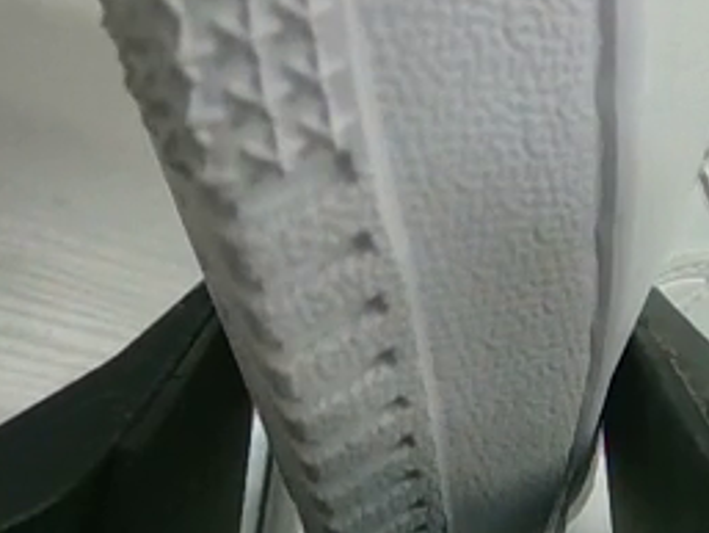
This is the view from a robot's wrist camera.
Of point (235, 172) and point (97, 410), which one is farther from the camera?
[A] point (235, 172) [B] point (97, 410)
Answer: B
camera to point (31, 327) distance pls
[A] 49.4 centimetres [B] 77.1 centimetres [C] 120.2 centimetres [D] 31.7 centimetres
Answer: D
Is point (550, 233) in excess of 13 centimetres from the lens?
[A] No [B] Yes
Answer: A
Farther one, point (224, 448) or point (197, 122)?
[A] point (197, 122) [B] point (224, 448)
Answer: B
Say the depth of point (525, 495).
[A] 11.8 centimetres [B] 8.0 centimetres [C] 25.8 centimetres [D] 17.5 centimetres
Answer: A
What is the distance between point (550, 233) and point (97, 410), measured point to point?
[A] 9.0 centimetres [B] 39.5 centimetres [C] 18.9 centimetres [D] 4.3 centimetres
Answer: D
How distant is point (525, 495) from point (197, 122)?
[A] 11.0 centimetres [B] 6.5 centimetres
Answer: B
